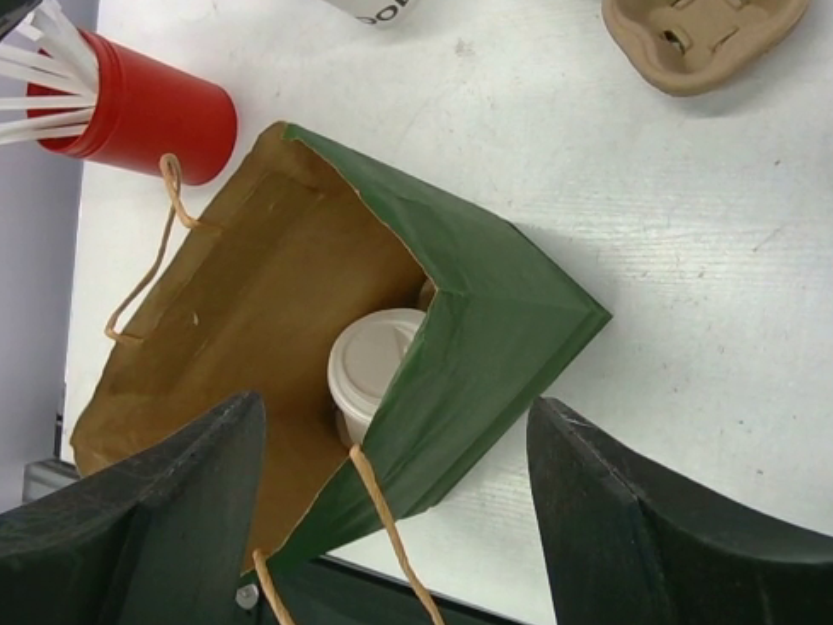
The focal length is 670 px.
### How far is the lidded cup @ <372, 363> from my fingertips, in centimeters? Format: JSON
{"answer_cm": 29}

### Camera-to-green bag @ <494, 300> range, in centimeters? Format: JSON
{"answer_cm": 30}

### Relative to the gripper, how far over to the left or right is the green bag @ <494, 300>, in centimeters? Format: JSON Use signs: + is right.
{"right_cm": 4}

